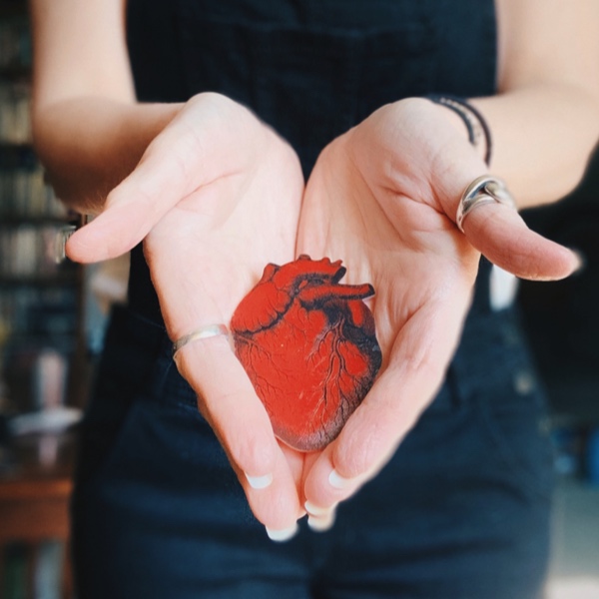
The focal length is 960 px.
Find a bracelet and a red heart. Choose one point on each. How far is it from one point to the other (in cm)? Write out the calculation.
Bracelet: at (468, 120), depth ≈ 39.0 cm
Red heart: at (306, 347), depth ≈ 36.1 cm
Offset in the image plane ≈ 11.2 cm
Depth offset = 39.0 − 36.1 = 2.9 cm
Total distance = √(offset in the image plane² + depth offset²) = √(11.2² + 2.9²) = 11.6 cm
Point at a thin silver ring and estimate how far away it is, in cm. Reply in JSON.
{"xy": [200, 335], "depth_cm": 34.0}
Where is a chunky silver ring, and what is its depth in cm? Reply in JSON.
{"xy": [482, 197], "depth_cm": 33.2}
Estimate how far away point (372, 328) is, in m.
0.357
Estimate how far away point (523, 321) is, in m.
0.534
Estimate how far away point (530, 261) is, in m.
0.307
